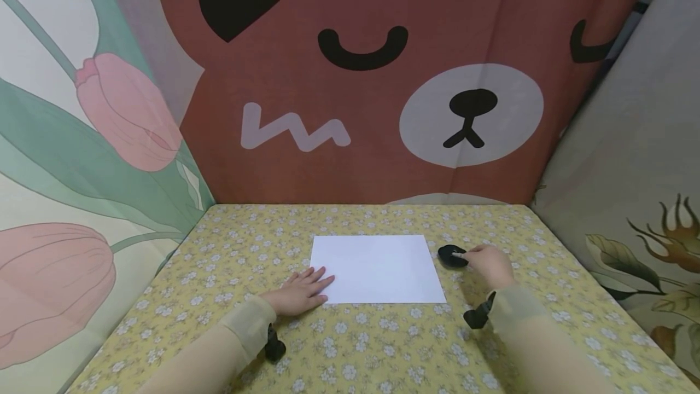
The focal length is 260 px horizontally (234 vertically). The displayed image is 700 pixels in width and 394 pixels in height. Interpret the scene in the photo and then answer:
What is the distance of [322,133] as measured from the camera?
67.3 cm

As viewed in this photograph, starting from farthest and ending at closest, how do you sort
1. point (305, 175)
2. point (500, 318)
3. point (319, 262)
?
point (305, 175)
point (319, 262)
point (500, 318)

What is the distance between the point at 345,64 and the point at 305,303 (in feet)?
1.854

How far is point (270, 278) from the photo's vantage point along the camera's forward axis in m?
0.593

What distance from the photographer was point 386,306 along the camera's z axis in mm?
534

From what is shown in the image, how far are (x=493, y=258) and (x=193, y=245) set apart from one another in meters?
0.718

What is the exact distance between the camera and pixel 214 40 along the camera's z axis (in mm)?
554

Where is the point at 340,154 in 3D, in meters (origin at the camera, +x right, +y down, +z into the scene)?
(-0.019, -0.132, 0.722)

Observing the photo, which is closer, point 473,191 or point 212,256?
point 212,256

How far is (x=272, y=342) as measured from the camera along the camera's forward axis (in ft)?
1.423

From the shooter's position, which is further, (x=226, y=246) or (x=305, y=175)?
(x=305, y=175)

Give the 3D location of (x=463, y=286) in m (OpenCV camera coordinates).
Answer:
(0.254, 0.219, 0.568)

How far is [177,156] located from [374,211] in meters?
0.569

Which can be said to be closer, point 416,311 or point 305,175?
point 416,311

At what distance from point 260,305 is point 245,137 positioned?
47.4cm

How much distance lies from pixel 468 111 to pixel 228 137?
61.7 cm

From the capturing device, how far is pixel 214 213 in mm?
811

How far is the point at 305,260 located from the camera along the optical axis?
0.639m

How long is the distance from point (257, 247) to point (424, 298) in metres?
0.431

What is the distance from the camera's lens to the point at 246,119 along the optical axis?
66.2 cm

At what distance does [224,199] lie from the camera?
0.839 meters

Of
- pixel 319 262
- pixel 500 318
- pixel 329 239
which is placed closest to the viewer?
pixel 500 318

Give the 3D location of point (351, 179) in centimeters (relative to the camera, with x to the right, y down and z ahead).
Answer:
(1.2, -6.0, 77.1)
